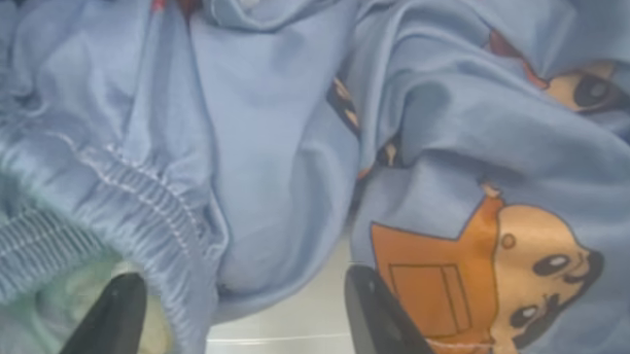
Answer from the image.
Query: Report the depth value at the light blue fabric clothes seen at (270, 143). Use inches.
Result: The estimated depth of the light blue fabric clothes seen at (270, 143) from the camera is 3.9 inches.
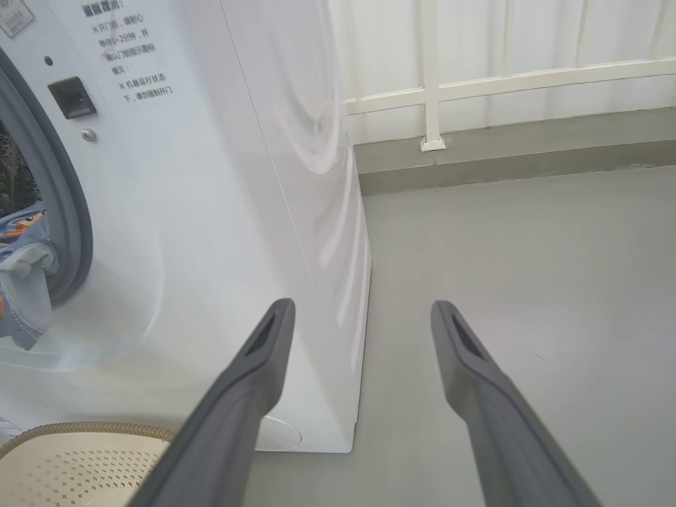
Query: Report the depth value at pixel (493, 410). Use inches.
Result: The estimated depth of pixel (493, 410) from the camera is 2.6 inches.
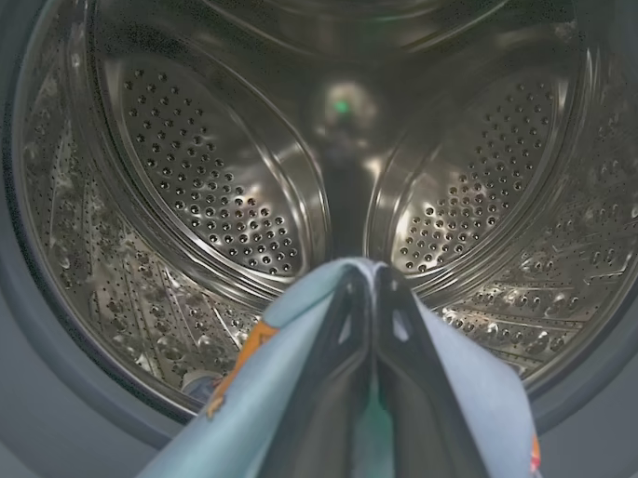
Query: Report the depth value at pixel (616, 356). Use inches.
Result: The estimated depth of pixel (616, 356) from the camera is 8.2 inches.
